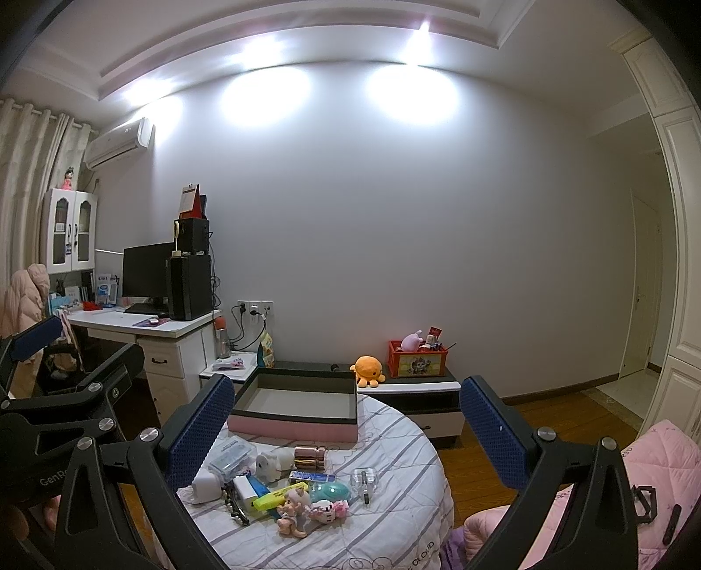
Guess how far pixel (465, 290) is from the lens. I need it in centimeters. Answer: 162.3 centimeters
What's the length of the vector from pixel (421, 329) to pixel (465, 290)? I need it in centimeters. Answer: 38.8 centimeters
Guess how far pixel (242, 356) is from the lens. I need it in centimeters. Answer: 161.7 centimeters
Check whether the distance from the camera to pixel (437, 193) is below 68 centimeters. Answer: No
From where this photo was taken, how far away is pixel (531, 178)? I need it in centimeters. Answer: 148.8 centimeters
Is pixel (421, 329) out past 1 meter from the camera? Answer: Yes
